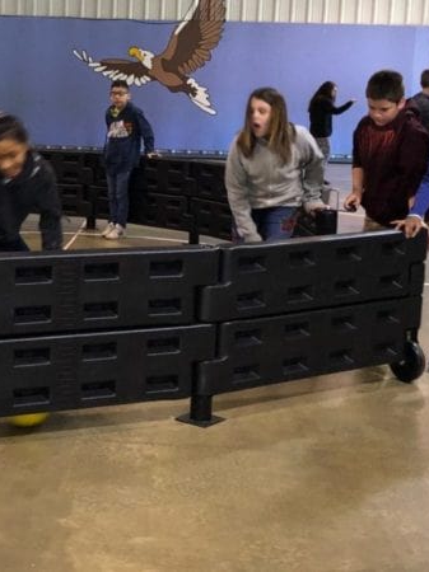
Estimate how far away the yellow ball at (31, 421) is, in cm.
449.6
